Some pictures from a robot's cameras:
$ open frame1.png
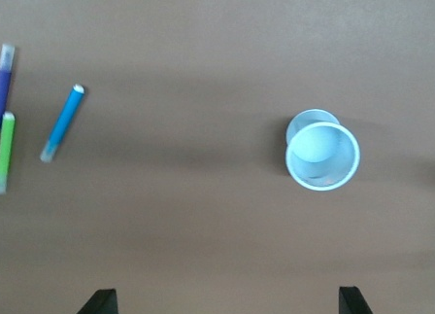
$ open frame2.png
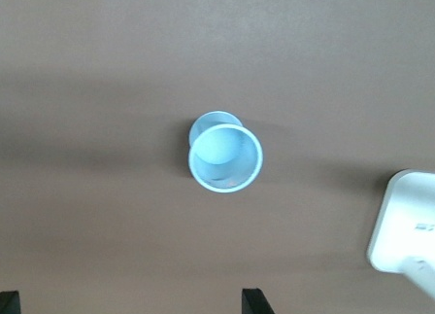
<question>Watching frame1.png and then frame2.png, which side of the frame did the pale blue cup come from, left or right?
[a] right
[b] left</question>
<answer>a</answer>
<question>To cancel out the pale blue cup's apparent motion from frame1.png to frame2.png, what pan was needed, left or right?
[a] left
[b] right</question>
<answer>a</answer>
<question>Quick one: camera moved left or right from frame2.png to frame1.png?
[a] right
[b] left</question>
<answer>b</answer>
